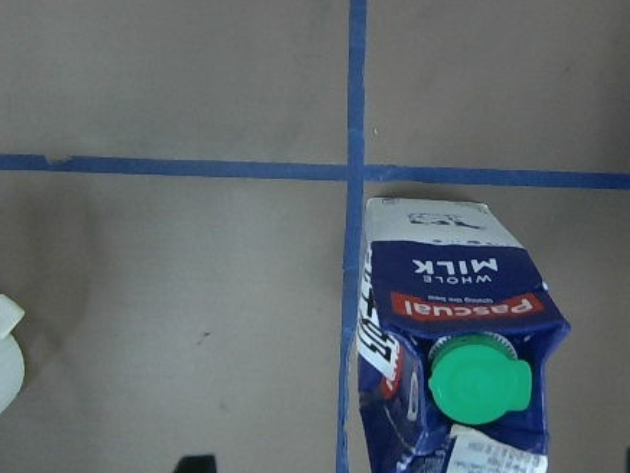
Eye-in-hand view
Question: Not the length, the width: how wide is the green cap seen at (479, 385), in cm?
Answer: It measures about 3.6 centimeters.

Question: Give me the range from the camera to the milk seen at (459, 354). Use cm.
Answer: Roughly 23.3 centimeters.

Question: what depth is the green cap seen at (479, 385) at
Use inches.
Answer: The camera is 9.2 inches from the green cap seen at (479, 385).

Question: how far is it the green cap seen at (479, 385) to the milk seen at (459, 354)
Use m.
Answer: Around 0.014 meters, point to point.

